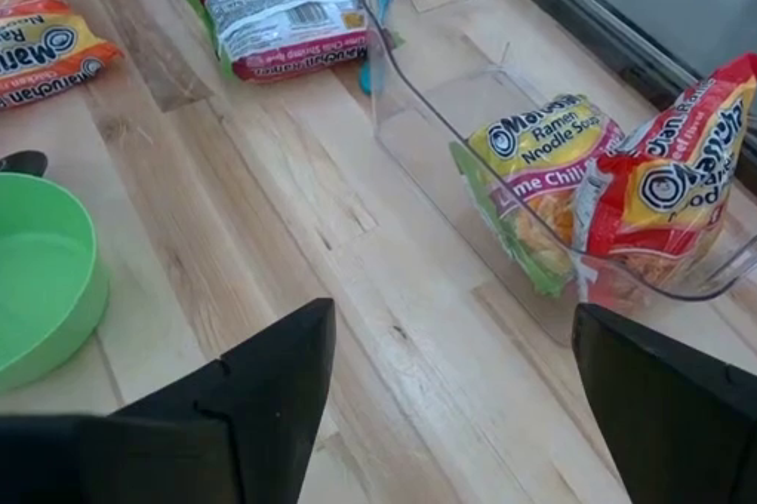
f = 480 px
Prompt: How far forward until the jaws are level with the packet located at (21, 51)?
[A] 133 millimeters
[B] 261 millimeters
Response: B

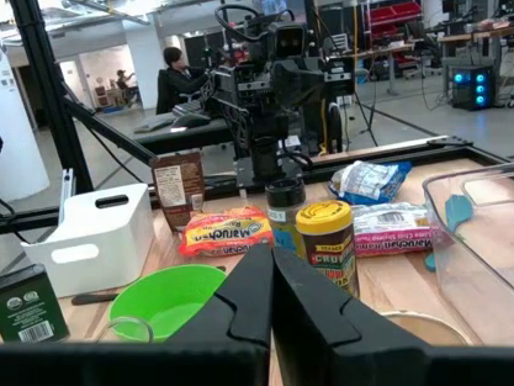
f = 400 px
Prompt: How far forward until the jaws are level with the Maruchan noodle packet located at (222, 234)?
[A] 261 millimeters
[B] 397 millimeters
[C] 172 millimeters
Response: B

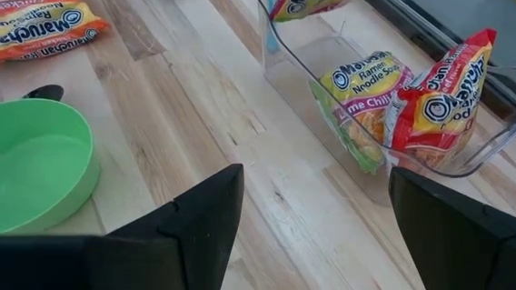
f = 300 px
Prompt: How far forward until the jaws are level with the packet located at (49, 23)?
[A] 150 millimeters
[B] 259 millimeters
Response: B

